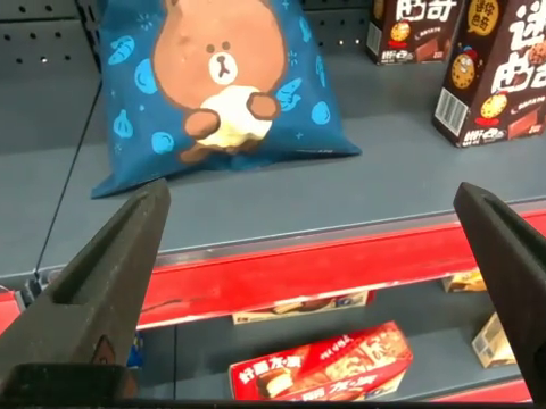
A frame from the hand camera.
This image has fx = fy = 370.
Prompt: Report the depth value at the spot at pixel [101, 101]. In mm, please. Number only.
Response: 377

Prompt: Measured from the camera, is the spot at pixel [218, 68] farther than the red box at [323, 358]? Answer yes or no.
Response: no

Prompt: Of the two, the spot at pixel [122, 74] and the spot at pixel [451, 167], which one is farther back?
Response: spot at pixel [451, 167]

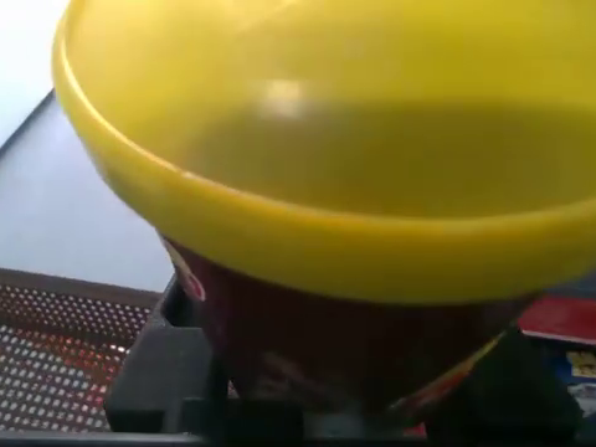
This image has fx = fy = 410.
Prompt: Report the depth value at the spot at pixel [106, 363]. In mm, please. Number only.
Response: 428

